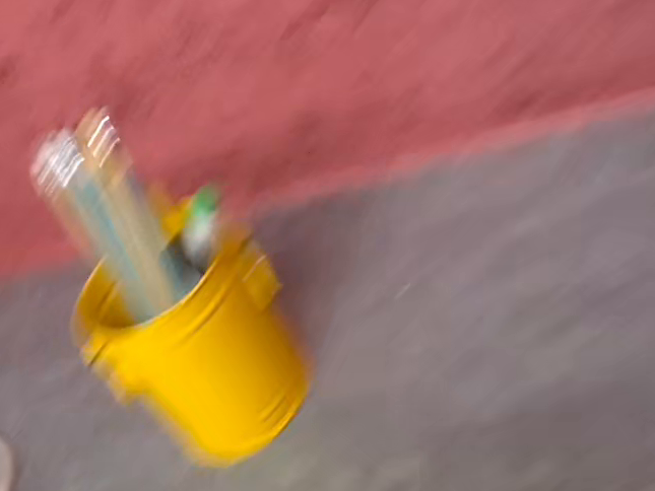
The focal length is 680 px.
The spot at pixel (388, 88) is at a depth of 20.4 inches.
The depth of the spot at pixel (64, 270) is 25.8 inches.
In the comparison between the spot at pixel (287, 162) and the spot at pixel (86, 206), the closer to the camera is the spot at pixel (86, 206).
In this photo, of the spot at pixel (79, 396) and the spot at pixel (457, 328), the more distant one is the spot at pixel (79, 396).
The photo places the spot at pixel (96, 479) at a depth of 17.4 inches.
